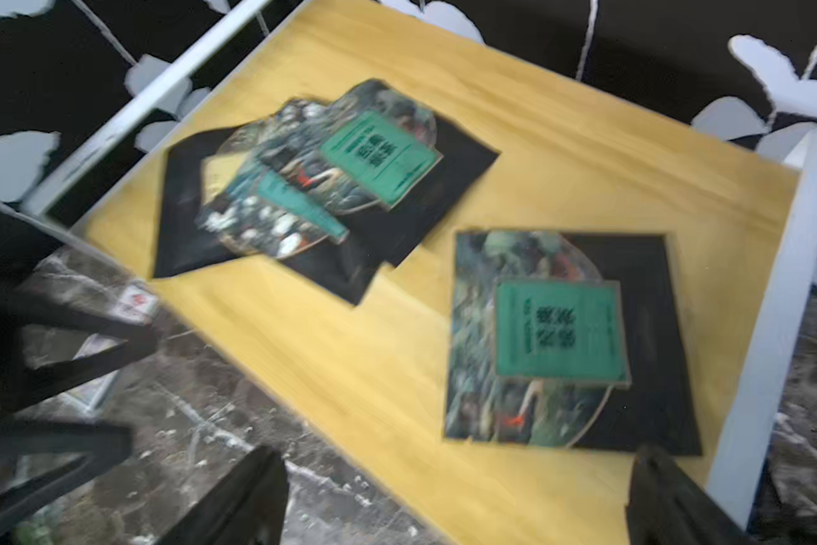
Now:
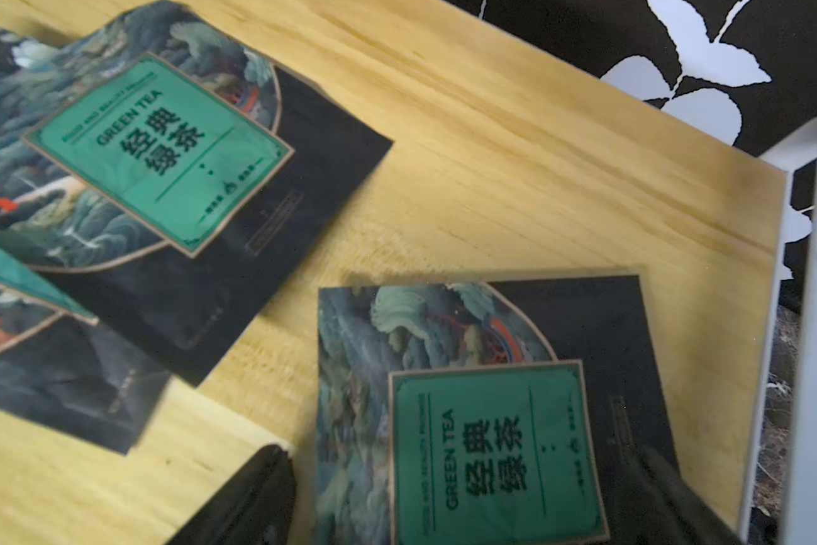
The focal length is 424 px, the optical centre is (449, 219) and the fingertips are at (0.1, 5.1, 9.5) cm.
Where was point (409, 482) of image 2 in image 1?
[503, 334]
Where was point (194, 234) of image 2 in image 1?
[391, 197]
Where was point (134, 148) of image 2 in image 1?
[363, 153]
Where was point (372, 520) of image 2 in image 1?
[482, 353]
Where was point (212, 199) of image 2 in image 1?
[401, 180]
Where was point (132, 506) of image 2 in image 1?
[357, 333]
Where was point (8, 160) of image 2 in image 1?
[308, 160]
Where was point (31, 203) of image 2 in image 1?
[318, 180]
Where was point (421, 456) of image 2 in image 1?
[511, 321]
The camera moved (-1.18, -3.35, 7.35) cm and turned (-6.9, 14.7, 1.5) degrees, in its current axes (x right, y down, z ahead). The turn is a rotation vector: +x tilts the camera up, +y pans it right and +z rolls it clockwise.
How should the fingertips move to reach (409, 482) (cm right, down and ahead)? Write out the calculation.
Same point in image 1: (503, 334)
Lens distortion: small
Without the rotation = (503, 334) rotated by (6.9, -14.7, -1.5) degrees = (396, 280)
Shift in y = 280 - 482 = -202 px
Pixels from centre = 280 - 219 = 61 px
Depth = (focal length × move down - pixels from centre × move ahead) / shift = (424 × (-3.35) - 61 × 7.35) / (-202) = (-1420.4 - 448.35) / (-202) = -1868.75 / (-202) = 9.3 cm
Right of the camera ≈ -0.9 cm
Down from the camera ≈ 5.4 cm
From the fingertips = (right, down, depth) - fingertips = (-0.9, 5.4, 9.3) - (0.1, 5.1, 9.5) = (-1.0, 0.3, -0.2) cm
Between the fingers? yes
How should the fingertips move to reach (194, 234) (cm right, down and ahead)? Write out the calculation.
Same point in image 1: (391, 197)
Lens distortion: small
Without the rotation = (391, 197) rotated by (6.9, -14.7, -1.5) degrees = (270, 145)
Shift in y = 145 - 234 = -89 px
Pixels from centre = 145 - 219 = -74 px
Depth = (focal length × move down - pixels from centre × move ahead) / shift = (424 × (-3.35) - (-74) × 7.35) / (-89) = (-1420.4 - (-543.9)) / (-89) = -876.5 / (-89) = 9.8 cm
Right of the camera = (x - centre x) × depth / focal length = (194 - 449) × 9.8 / 424 = -5.9 cm
Down from the camera = (y - centre y) × depth / focal length = (234 - 219) × 9.8 / 424 = 0.3 cm
From the fingertips = (right, down, depth) - fingertips = (-5.9, 0.3, 9.8) - (0.1, 5.1, 9.5) = (-6.0, -4.8, 0.3) cm
Between the fingers? no
